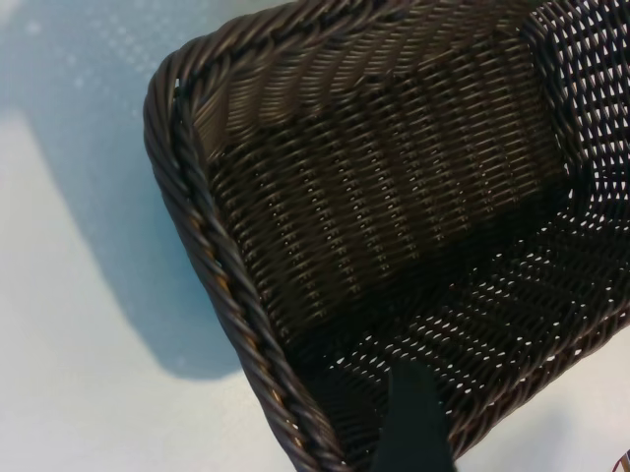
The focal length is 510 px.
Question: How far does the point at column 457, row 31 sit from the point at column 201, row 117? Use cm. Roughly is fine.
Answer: Approximately 18 centimeters.

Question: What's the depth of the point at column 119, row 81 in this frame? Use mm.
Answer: Maybe 257 millimeters.

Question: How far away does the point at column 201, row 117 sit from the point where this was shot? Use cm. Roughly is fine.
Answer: Looks like 20 centimeters.

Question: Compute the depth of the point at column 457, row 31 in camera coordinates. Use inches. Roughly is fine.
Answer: Depth: 12 inches.

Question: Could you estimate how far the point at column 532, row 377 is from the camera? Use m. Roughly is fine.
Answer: Depth: 0.26 meters.

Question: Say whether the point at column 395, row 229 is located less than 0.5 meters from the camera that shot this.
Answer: Yes

